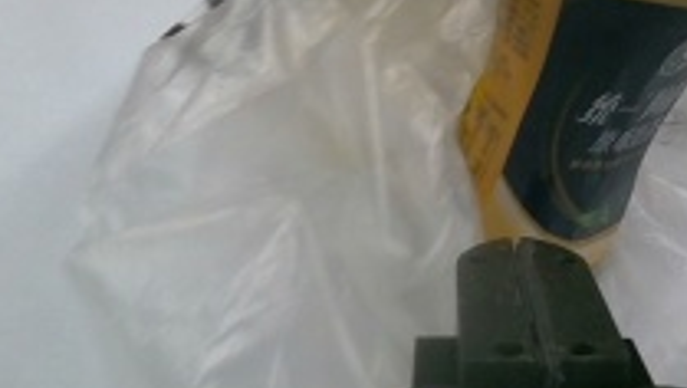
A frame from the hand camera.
Report the depth value at pixel [504, 356]. [meters] Tell me briefly.
Answer:
Relative to the camera, pixel [504, 356] sits at a depth of 0.077 m.
Is pixel [639, 143] less than 0.4 m from the camera?
Answer:
Yes.
Estimate the real-world distance between pixel [50, 31] and pixel [504, 356]. [meters] Tell me briefly.
Answer:
The straight-line distance between pixel [50, 31] and pixel [504, 356] is 0.251 m.
Distance from pixel [639, 143] to pixel [497, 363] (meters)? Tell me briefly.
Answer:
A straight line from pixel [497, 363] to pixel [639, 143] would be 0.118 m long.
Distance, pixel [73, 126] to pixel [8, 27] (meters)? Tell me briefly.
Answer:
In the real scene, pixel [73, 126] and pixel [8, 27] are separated by 0.056 m, point to point.
Range to pixel [50, 31] (meters)? Tell me briefly.
Answer:
Looking through the camera, pixel [50, 31] is about 0.282 m away.
Compared with pixel [73, 126], is pixel [497, 363] closer to the camera?
Answer:
Yes.
Distance from camera to pixel [8, 27]: does it exceed 0.6 m?
Answer:
No.
